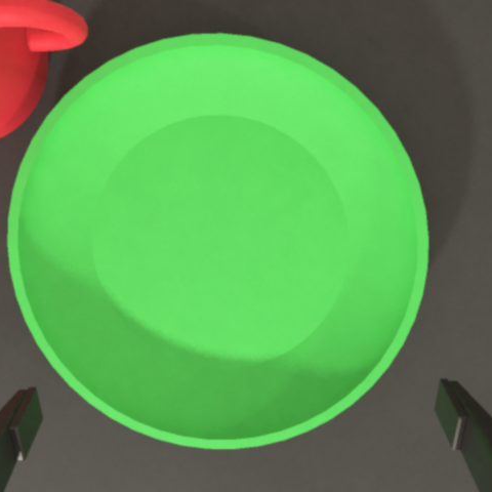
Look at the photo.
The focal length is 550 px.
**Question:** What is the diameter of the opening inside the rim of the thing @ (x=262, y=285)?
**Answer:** 183 mm.

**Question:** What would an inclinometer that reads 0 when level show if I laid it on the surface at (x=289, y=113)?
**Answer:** 27°.

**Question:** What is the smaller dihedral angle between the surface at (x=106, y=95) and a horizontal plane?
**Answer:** 44°.

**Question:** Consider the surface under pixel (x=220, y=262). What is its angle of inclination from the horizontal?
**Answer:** 0°.

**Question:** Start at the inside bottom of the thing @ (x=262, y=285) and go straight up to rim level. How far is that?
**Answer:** 21 mm.

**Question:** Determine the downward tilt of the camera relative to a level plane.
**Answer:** 79°.

